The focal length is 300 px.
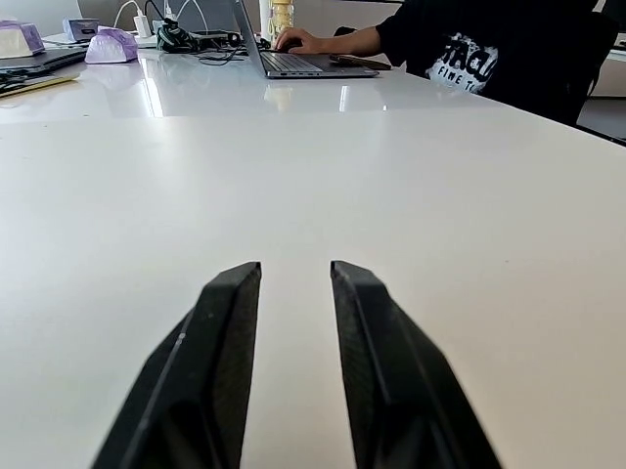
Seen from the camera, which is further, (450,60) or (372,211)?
(450,60)

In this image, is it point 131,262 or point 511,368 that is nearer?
point 511,368

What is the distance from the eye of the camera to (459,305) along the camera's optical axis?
5.81 inches

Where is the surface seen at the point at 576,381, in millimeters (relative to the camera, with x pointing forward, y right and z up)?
(119, 109, -53)

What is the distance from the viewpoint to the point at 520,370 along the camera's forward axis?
122 millimetres

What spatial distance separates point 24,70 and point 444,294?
2.494ft

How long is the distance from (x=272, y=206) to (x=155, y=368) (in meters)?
0.157

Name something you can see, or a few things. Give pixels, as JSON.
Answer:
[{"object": "laptop", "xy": [292, 62]}]

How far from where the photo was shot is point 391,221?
201 mm

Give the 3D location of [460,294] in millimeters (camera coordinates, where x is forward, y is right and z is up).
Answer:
(154, 79, -22)

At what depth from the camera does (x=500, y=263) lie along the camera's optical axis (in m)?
0.173

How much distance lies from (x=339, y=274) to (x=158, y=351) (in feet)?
0.161

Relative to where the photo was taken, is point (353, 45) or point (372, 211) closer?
point (372, 211)

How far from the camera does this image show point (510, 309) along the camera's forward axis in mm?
147

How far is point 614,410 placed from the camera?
0.360 feet

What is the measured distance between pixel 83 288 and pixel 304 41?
2.925ft

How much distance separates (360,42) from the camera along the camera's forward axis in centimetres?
81.1

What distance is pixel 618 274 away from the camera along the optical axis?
170 mm
